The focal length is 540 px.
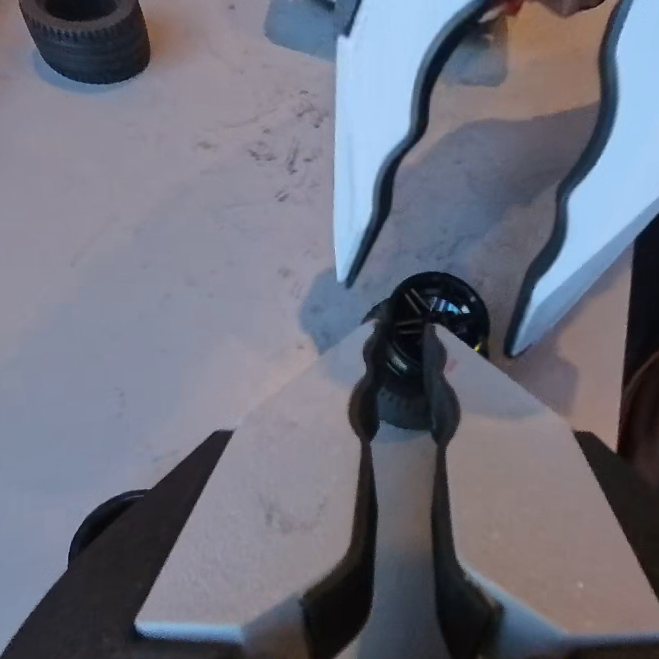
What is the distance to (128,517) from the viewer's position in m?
0.082

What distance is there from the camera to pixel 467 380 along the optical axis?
104 millimetres

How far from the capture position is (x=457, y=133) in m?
0.251

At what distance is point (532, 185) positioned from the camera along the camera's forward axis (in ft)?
0.778

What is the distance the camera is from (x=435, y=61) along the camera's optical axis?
0.435 feet

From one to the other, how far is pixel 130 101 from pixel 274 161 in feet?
0.213

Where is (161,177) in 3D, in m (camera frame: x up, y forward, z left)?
(0.057, 0.228, 0.061)

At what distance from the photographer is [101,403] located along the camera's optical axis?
0.587ft

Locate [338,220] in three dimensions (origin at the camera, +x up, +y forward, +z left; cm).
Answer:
(3.0, 15.8, -0.5)

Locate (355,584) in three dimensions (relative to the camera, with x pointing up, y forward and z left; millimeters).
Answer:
(-35, 69, -4)

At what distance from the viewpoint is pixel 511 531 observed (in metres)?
0.071

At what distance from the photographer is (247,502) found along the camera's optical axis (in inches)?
3.21

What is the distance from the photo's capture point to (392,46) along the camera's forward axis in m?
0.130
